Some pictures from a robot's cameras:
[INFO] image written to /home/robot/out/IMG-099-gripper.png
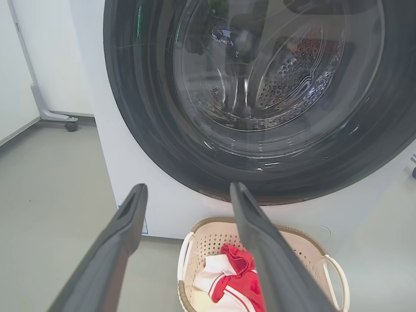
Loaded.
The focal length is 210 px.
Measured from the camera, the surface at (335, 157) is 38.0 centimetres away.
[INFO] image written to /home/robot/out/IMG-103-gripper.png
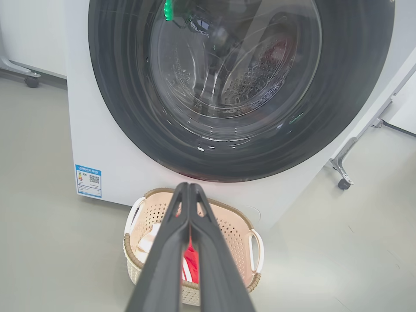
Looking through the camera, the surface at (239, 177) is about 47.8 centimetres away.
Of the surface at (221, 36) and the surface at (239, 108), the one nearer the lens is the surface at (221, 36).
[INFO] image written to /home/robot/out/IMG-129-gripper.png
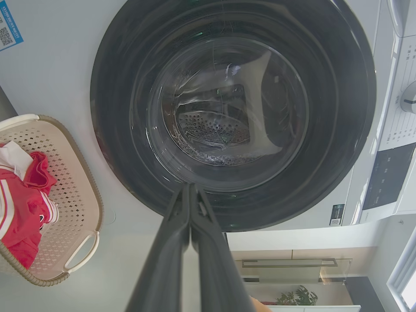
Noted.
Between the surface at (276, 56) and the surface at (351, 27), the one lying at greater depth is the surface at (276, 56).
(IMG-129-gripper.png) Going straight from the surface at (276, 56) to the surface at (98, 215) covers 42.0 centimetres.
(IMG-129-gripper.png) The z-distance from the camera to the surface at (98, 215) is 37.8 centimetres.
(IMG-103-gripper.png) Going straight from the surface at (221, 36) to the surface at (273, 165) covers 27.2 centimetres.
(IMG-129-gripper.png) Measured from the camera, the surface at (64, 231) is 36.7 centimetres away.
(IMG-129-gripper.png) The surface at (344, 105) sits 34.1 centimetres from the camera.
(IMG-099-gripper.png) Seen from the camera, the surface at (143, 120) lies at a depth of 36.4 centimetres.
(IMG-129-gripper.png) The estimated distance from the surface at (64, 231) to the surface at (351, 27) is 55.9 centimetres.
